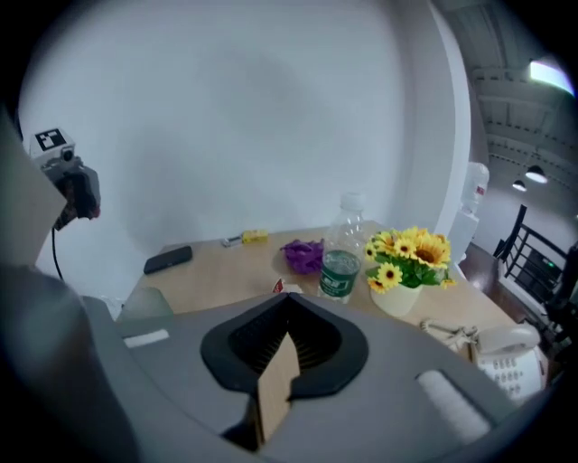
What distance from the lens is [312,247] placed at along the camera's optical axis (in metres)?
0.37

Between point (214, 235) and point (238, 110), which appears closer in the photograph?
point (238, 110)

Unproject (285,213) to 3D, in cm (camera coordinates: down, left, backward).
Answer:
(-6.0, 1.7, -54.4)

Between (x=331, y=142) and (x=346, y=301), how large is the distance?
1.762 ft

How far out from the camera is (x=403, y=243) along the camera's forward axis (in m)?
0.19

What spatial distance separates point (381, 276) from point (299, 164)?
443 millimetres

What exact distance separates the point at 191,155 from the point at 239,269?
402 millimetres

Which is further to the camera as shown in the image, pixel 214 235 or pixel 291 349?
pixel 214 235

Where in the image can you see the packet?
(278, 286)

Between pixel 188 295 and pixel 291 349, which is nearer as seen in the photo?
pixel 291 349

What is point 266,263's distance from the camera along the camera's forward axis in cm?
38.8

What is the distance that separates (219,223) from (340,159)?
0.55 m

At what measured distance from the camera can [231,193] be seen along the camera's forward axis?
17.93 inches

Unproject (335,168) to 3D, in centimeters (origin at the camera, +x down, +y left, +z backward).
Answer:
(-24.9, -18.8, -52.3)

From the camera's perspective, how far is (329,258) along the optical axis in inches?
7.86

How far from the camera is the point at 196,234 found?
1.544 ft

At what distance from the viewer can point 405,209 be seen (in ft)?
2.33

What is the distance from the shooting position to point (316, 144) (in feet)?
1.51
